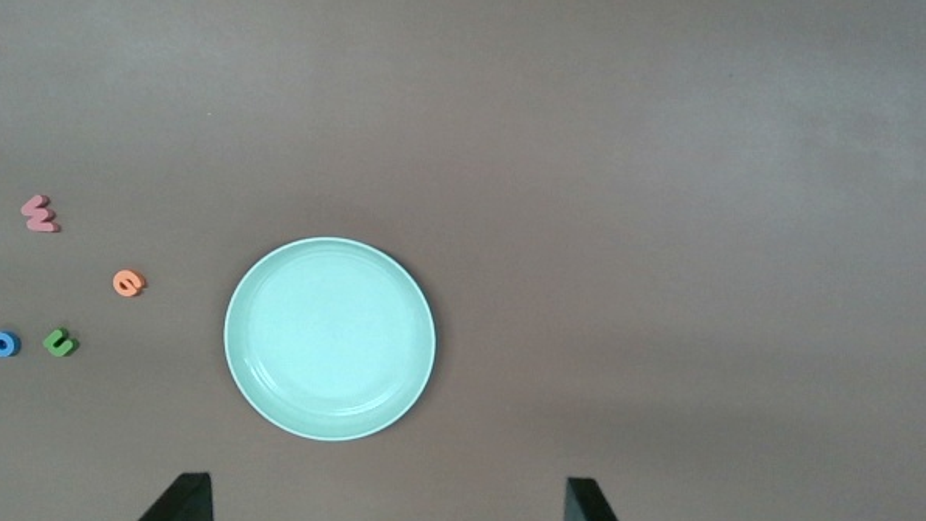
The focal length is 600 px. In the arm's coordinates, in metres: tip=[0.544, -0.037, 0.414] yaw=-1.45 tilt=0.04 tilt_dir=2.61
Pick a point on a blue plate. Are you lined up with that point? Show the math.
Blue plate: at (328, 335)
Where the gripper would land: (427, 272)
Error right in the image ≈ -0.097 m
Error up in the image ≈ -0.061 m
Image right, in the arm's axes = (cos(yaw), sin(yaw)) = (cos(-1.45), sin(-1.45)) = (0.121, -0.993)
Image up, in the arm's axes = (-sin(yaw), cos(yaw)) = (0.993, 0.121)
Move = error right * image right + error up * image up = -0.097 * (0.121, -0.993) + (-0.061) * (0.993, 0.121) = (-0.072, 0.089) m
New position = tip + move = (0.544, -0.037) + (-0.072, 0.089) = (0.472, 0.052) m
Length of the move = sqrt((-0.072)^2 + 0.089^2) = 0.114 m
Lined up (within 0.02 m)? 0.114 >= 0.02, so no
